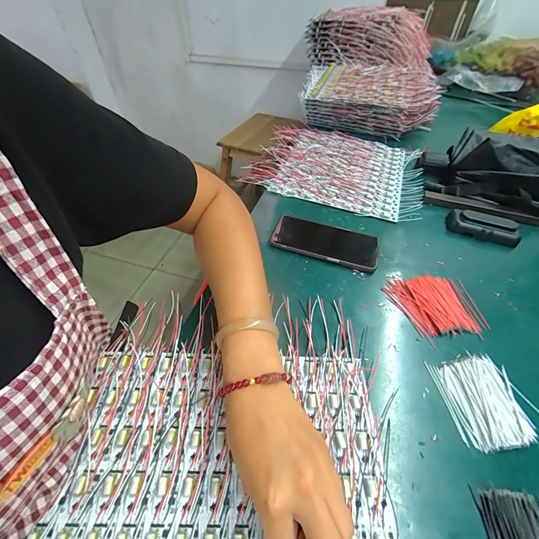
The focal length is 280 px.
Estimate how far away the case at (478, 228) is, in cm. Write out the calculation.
Edges: (445, 218), (521, 236)
Physical size across the view ~ 13.2 cm
Size in the image = sqrt((521 - 445)**2 + (236 - 218)**2) = 78 px
Depth = focal length * physical size / size in the image = 280 * 13.2 / 78 = 47.4 cm
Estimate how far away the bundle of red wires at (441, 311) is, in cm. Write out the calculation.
Edges: (381, 289), (488, 328)
Physical size across the view ~ 15.3 cm
Size in the image = sqrt((488 - 381)**2 + (328 - 289)**2) = 114 px
Depth = focal length * physical size / size in the image = 280 * 15.3 / 114 = 37.6 cm
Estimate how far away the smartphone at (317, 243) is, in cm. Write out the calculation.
Edges: (274, 229), (377, 257)
Physical size across the view ~ 17.1 cm
Size in the image = sqrt((377 - 274)**2 + (257 - 229)**2) = 107 px
Depth = focal length * physical size / size in the image = 280 * 17.1 / 107 = 44.7 cm
